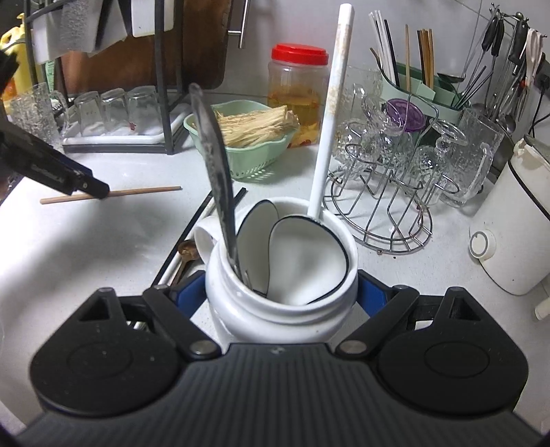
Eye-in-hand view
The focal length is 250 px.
Query: camera to the white jar @ <281, 325> distance pls
Use cm. Tell me briefly.
Result: From where the picture was taken, the white jar @ <281, 325> is about 9.4 centimetres away.
Query: What is the depth value of pixel <256, 12>? Use cm. Tell me briefly.
Result: Pixel <256, 12> is at a depth of 34.8 centimetres.
Query: Depth estimate for pixel <146, 264>, please. Use cm. Tell me briefly.
Result: The distance from the camera to pixel <146, 264> is 23.4 centimetres.
Query: Pixel <229, 35> and pixel <118, 104>: distance? Use cm. Tell me briefly.
Result: The 3D distance between pixel <229, 35> and pixel <118, 104> comes to 23.1 centimetres.
Query: Say whether pixel <292, 368> sits closer to the lens than pixel <118, 104> does. Reply YES or NO.
Result: YES
